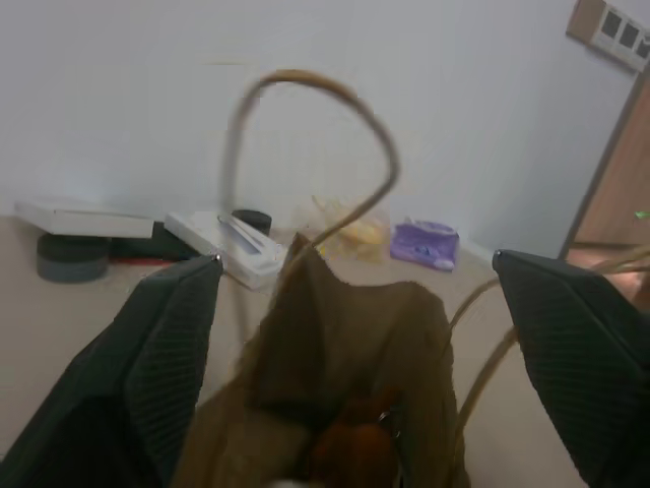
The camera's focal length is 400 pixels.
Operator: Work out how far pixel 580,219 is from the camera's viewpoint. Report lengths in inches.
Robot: 45
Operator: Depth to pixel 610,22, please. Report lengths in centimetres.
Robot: 90
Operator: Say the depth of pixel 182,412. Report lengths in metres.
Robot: 0.07
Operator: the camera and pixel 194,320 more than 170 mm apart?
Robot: no
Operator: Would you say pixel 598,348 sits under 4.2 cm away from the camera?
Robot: no
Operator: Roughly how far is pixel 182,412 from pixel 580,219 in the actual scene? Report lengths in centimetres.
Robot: 131
